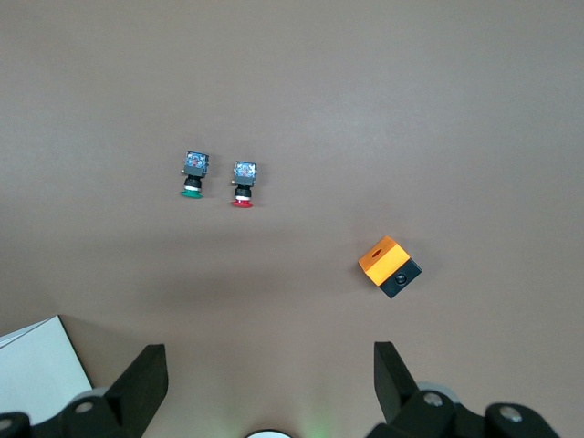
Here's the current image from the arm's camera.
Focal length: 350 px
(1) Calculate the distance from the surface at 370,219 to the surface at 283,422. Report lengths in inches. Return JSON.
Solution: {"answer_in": 17.7}
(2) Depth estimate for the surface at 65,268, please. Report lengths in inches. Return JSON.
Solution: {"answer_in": 26.3}
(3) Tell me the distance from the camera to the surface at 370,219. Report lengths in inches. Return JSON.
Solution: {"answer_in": 25.5}
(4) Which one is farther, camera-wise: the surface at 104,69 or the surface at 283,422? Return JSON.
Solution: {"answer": "surface at 283,422"}
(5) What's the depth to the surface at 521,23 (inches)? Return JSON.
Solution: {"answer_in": 23.3}
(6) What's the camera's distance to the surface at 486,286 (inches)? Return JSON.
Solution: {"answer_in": 26.2}
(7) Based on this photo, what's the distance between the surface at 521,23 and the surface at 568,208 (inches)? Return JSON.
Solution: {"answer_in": 13.2}
